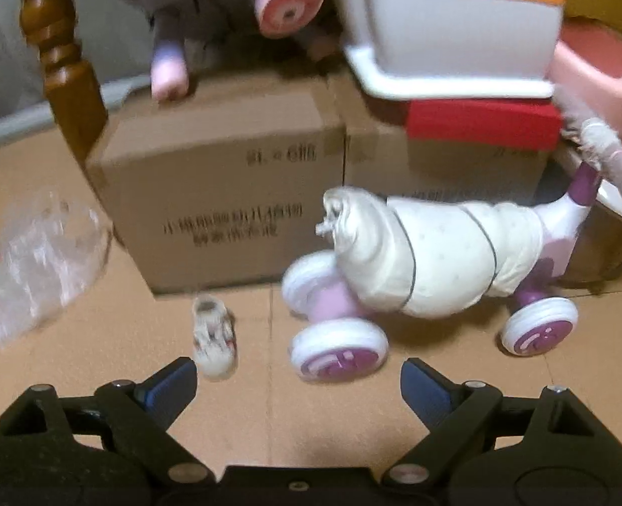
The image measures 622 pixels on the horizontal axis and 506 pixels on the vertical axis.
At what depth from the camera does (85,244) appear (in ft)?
2.21

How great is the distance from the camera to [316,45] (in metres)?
0.62

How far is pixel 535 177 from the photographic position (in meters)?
0.54

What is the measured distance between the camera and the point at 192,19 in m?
0.56

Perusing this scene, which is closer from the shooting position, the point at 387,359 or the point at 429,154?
the point at 429,154

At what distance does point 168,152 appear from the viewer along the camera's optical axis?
0.44 metres

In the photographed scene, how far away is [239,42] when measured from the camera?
0.68 m

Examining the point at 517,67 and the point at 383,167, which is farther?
the point at 383,167

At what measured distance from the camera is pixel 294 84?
0.55 metres

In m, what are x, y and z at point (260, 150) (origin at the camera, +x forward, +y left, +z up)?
(0.463, 0.064, 0.132)

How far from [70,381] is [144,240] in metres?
0.30

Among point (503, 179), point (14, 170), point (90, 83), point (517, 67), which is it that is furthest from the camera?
point (14, 170)

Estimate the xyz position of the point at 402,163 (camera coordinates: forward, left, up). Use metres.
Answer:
(0.484, -0.123, 0.121)

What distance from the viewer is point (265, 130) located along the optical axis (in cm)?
45.0

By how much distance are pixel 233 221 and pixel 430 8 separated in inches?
15.61

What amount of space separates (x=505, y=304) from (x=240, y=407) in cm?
50.6

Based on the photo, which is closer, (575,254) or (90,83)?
(90,83)

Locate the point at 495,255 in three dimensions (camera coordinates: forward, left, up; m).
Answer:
(0.406, -0.219, 0.000)

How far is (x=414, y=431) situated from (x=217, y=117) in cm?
53.1

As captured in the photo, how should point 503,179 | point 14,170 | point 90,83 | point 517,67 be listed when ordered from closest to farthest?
point 517,67
point 90,83
point 503,179
point 14,170

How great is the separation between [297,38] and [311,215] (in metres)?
0.37

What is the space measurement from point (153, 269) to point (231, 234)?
161mm

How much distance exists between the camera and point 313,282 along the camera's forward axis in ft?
1.76
